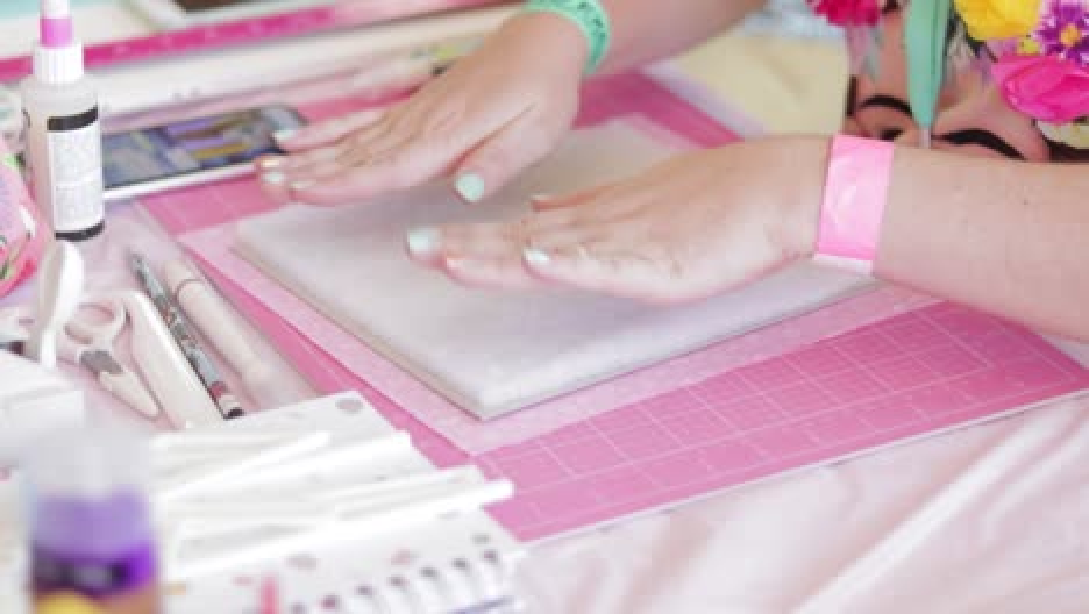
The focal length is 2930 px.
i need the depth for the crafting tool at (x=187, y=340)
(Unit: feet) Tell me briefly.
I'd say 4.0 feet.

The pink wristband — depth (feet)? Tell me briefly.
About 3.9 feet from the camera.

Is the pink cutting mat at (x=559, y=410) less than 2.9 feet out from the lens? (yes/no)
no

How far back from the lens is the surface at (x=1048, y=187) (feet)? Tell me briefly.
It's 3.9 feet away.

